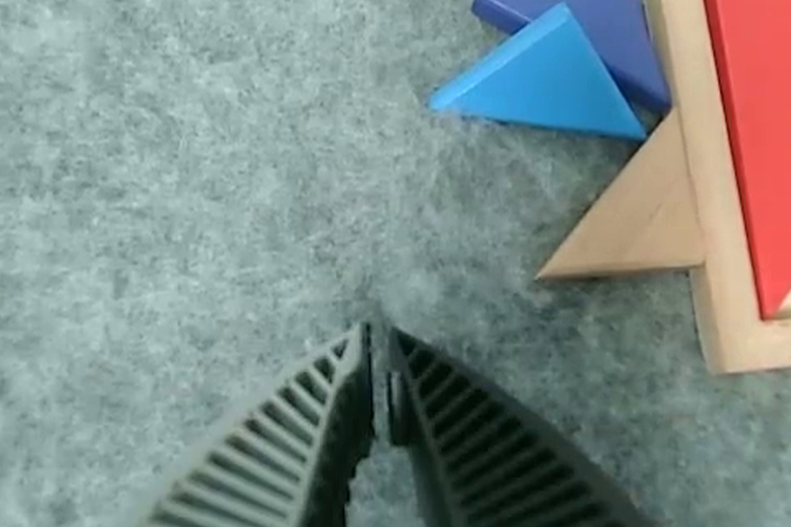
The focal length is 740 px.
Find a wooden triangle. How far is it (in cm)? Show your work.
Pixel: (630, 213)
Edge pixels: (606, 190), (697, 266)
Size in pixels = √((697 - 606)² + (266 - 190)²) = 119 px
Actual size ≈ 2.4 cm
Depth = focal length · actual size / size in pixels = 740 · 2.4 / 119 = 14.9 cm
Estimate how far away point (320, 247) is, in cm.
14.8
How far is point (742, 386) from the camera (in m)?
0.154
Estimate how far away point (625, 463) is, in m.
0.149
